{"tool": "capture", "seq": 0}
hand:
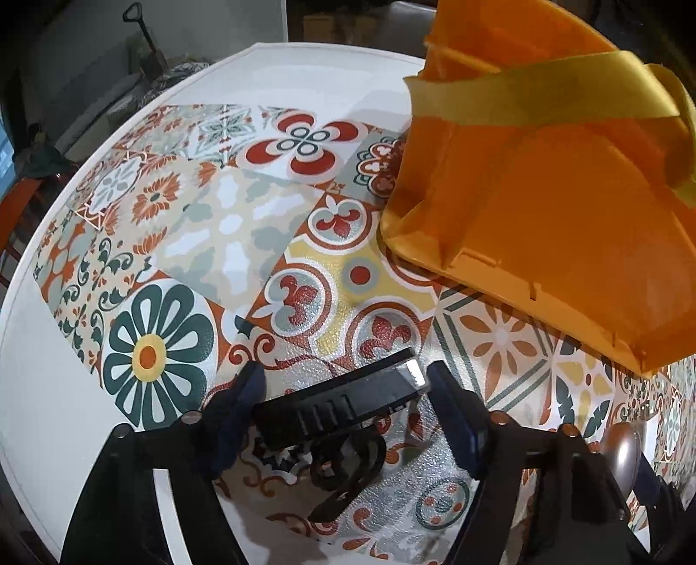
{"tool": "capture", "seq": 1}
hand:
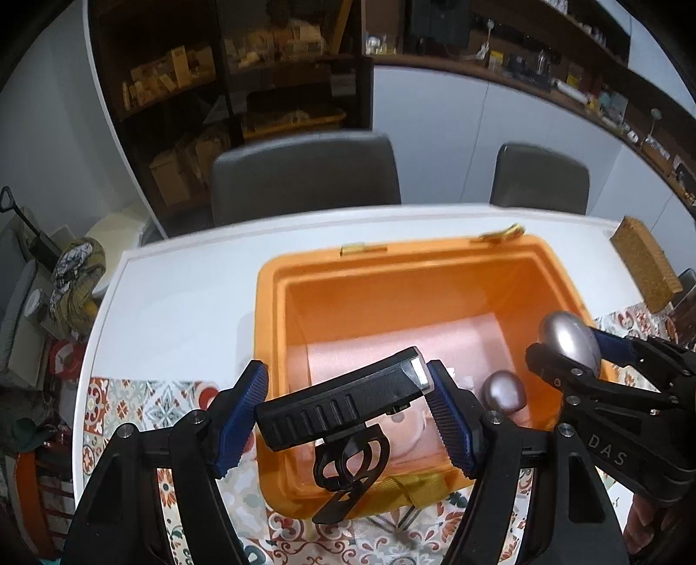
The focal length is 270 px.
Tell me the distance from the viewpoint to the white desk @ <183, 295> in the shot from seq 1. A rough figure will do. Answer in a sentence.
Measured from the camera, the white desk @ <183, 295> in the shot from seq 1 is 38 cm away.
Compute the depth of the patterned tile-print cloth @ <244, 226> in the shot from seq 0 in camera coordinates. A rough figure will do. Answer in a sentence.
The z-distance from the camera to the patterned tile-print cloth @ <244, 226> in the shot from seq 0 is 16 cm.
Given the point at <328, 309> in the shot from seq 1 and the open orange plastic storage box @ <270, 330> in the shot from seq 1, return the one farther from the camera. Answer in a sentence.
Of the pair the point at <328, 309> in the shot from seq 1 and the open orange plastic storage box @ <270, 330> in the shot from seq 1, the one farther out is the point at <328, 309> in the shot from seq 1.
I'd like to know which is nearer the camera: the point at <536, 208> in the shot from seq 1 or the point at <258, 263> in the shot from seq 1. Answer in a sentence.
Between the point at <536, 208> in the shot from seq 1 and the point at <258, 263> in the shot from seq 1, the one that comes first in depth is the point at <258, 263> in the shot from seq 1.
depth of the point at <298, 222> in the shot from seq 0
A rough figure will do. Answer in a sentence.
Along the camera's viewing axis, the point at <298, 222> in the shot from seq 0 is 16 cm out.
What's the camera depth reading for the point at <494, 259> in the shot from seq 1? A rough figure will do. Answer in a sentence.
The camera depth at the point at <494, 259> in the shot from seq 1 is 23 cm.
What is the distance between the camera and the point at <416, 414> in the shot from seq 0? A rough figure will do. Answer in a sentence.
The range from the camera to the point at <416, 414> in the shot from seq 0 is 12 cm.
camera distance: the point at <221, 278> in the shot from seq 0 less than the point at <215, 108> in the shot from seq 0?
yes
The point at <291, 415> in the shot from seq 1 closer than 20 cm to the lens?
yes
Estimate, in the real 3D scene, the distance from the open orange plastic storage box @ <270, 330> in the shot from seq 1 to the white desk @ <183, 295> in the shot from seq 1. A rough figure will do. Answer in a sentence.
Measured point to point, the open orange plastic storage box @ <270, 330> in the shot from seq 1 and the white desk @ <183, 295> in the shot from seq 1 are 29 cm apart.
